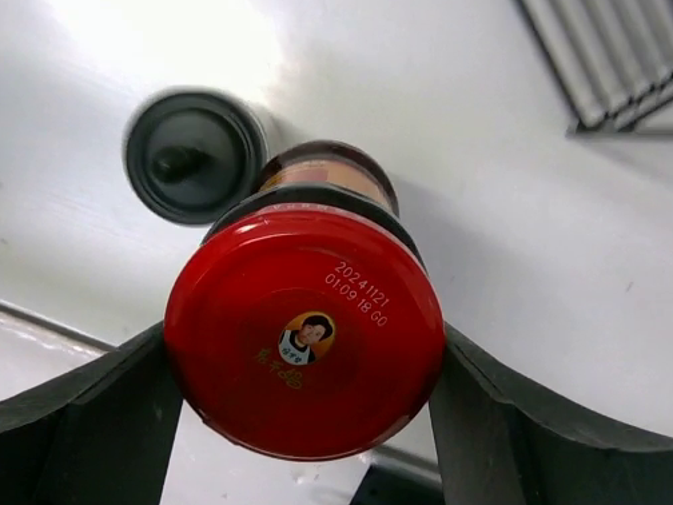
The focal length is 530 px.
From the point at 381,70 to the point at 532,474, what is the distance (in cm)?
30.3

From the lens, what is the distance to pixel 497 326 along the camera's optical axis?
0.377m

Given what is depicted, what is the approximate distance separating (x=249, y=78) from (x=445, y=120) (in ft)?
0.422

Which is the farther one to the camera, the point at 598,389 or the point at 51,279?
the point at 598,389

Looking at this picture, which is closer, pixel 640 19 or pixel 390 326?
pixel 390 326

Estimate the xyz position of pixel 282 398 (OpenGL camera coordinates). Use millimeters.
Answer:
(-13, -35, -124)

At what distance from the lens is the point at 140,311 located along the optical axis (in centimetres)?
36.9

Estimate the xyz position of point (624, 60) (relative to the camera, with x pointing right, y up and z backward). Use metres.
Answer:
(0.182, 0.121, -0.335)

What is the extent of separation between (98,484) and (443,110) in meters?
0.305

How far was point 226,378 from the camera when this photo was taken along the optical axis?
12.2 centimetres

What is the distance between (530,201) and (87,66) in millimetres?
302

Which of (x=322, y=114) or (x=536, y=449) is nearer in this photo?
(x=536, y=449)

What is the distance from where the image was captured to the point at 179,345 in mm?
120

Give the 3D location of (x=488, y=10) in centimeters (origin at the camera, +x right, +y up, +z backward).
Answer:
(9.4, 15.0, -32.6)

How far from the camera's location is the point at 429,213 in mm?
356

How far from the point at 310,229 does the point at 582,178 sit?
298 millimetres

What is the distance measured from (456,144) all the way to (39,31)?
274 mm

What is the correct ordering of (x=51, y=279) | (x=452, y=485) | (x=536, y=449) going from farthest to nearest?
(x=51, y=279) → (x=452, y=485) → (x=536, y=449)

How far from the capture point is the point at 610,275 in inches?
14.55

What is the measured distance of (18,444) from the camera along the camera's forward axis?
0.066 metres

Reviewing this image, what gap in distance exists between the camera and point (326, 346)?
0.395ft

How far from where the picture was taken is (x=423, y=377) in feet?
0.403

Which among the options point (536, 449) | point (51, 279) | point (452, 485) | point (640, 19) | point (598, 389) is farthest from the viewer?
point (598, 389)
